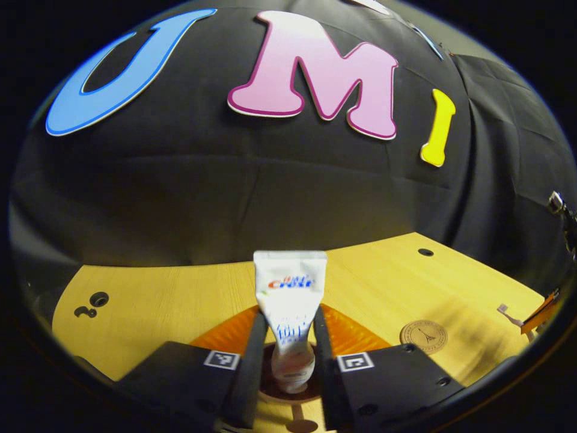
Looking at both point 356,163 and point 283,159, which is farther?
point 356,163

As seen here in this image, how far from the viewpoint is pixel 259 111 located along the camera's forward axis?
24.1 cm

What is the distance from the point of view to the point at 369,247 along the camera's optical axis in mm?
500

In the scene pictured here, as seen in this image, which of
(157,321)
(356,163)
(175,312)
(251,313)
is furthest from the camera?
(356,163)

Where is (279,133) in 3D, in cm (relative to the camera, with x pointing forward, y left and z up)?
(26.9, 1.5, 14.5)

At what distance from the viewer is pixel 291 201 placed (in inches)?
13.35

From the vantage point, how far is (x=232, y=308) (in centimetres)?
26.9

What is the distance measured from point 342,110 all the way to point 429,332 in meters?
0.45

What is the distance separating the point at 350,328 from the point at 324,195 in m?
0.29

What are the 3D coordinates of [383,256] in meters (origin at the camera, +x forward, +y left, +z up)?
(0.452, -0.249, -0.118)

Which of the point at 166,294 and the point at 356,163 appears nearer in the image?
the point at 166,294

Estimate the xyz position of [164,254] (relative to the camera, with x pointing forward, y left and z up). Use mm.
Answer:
(314, 244, -83)

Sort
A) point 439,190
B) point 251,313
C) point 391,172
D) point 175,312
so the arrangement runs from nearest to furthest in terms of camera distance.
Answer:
point 251,313, point 175,312, point 391,172, point 439,190

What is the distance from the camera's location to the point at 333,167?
0.33m

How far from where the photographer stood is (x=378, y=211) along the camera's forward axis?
0.44 meters

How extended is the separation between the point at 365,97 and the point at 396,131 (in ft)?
0.40

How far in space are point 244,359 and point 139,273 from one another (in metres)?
0.39

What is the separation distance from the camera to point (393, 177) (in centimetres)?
39.7

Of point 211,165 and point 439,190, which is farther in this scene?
point 439,190

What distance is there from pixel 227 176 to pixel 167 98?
0.17 meters

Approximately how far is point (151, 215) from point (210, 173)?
132 millimetres

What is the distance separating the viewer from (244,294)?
0.30 m

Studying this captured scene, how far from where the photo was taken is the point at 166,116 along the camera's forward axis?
195mm
